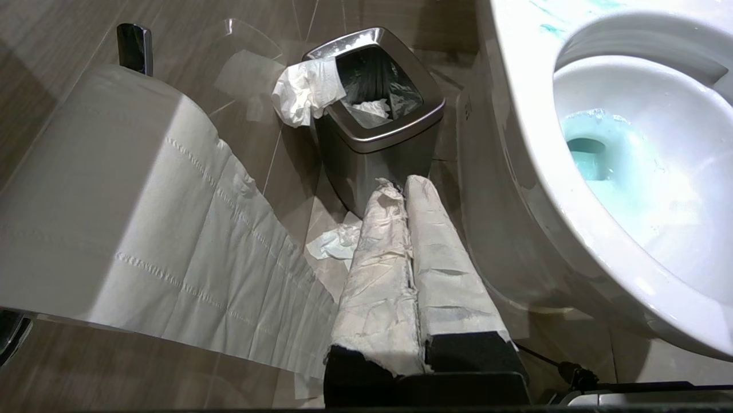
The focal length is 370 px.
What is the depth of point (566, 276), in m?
0.394
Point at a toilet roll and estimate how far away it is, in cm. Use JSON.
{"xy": [149, 250], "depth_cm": 15.0}
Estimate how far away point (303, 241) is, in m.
0.766
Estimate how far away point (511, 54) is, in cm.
44.3
